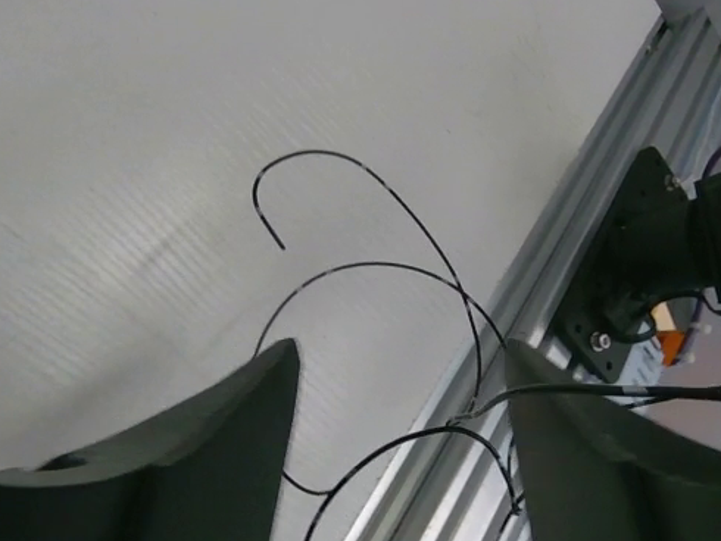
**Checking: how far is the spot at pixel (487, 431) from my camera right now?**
33.5 centimeters

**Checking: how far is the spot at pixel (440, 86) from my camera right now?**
35.5 centimeters

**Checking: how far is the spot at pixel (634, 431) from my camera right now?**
8.3 centimeters

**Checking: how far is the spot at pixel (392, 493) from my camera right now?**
29.7 centimeters

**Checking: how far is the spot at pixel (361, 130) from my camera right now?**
31.9 centimeters

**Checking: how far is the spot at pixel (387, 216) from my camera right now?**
32.0 centimeters

